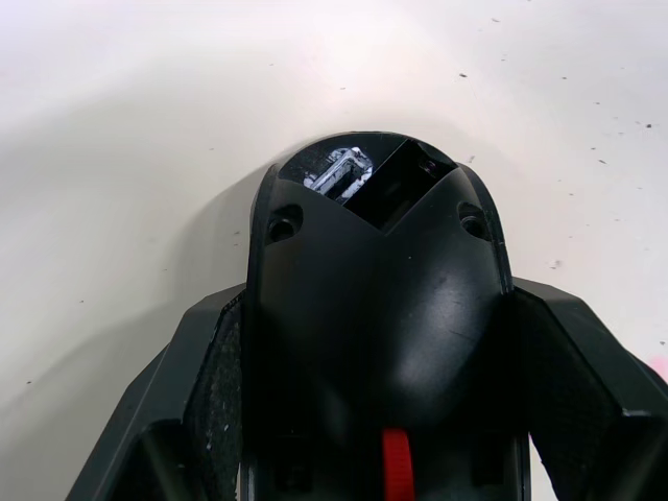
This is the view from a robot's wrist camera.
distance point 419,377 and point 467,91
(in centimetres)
11.6 cm
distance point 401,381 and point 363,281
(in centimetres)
2.0 cm
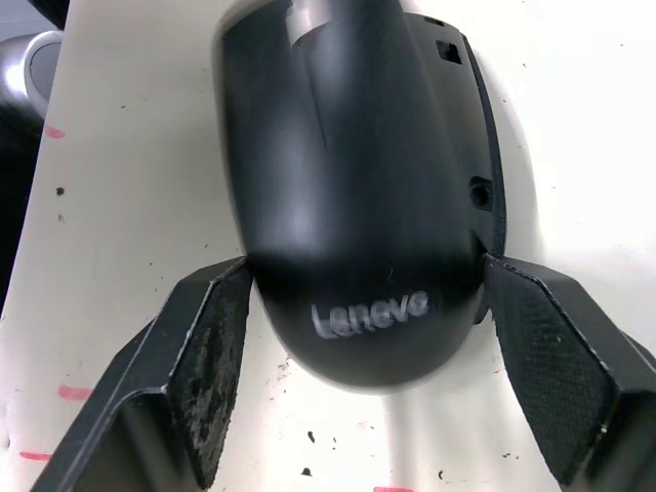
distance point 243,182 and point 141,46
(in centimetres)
9.2 cm
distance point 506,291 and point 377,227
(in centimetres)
3.1 cm
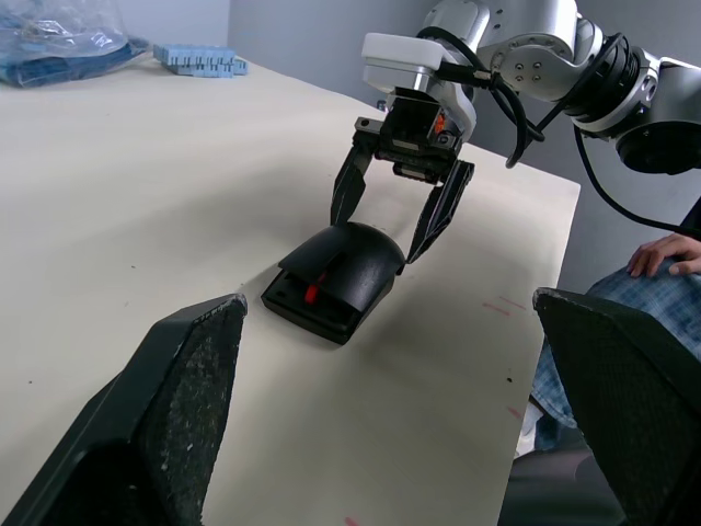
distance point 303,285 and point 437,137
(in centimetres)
13.6 cm
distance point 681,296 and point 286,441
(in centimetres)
93.6 cm
